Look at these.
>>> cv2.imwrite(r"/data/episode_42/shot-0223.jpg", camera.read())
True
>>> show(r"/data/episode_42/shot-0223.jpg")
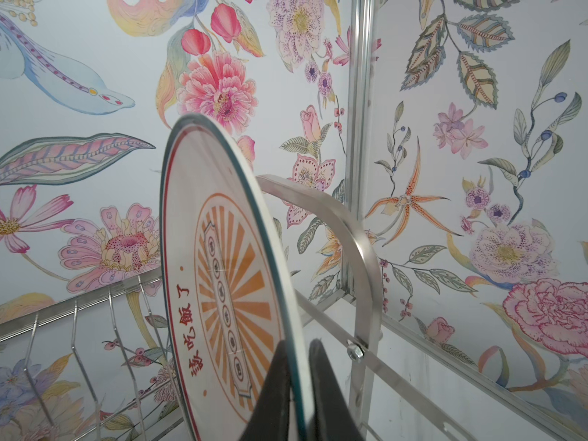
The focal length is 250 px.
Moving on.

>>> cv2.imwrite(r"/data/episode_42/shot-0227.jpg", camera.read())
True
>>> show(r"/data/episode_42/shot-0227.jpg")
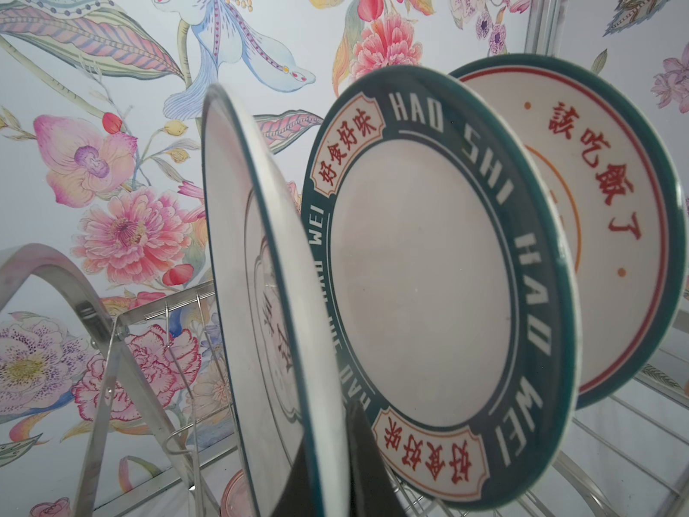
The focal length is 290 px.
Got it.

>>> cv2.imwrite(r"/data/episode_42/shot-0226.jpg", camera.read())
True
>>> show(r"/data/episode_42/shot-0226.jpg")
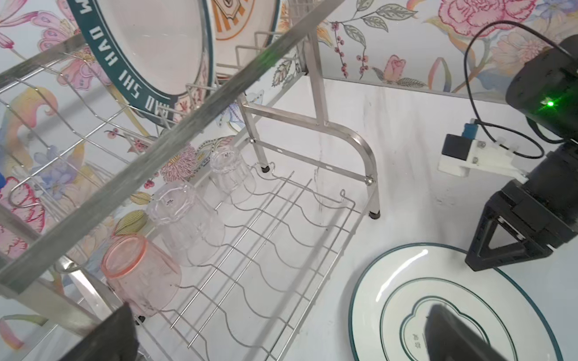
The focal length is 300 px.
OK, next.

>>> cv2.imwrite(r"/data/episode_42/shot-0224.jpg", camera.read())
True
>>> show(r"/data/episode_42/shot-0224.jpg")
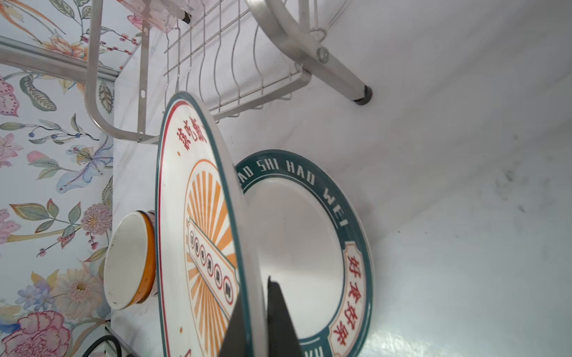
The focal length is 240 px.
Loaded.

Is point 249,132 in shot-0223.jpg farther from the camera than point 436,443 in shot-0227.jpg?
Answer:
yes
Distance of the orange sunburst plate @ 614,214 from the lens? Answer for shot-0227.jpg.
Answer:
13.3 centimeters
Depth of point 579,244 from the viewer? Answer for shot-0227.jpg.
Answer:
14.8 centimeters
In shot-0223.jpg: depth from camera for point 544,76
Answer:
33.9 centimeters
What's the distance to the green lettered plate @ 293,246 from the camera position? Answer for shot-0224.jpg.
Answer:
24.1 centimeters
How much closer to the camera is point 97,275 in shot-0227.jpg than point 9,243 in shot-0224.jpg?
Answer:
18.4 centimeters
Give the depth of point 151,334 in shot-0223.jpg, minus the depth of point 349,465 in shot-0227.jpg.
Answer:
36.1 centimeters
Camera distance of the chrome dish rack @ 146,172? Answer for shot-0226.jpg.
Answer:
13.3 centimeters
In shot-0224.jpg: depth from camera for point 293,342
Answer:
6.7 centimeters
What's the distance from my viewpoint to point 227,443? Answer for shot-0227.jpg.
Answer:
49.3 centimeters
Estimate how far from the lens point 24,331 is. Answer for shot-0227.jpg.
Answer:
32.6 centimeters
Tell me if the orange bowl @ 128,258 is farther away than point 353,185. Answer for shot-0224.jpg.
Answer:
yes
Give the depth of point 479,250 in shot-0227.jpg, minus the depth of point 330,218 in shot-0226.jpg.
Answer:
-37.7 centimeters
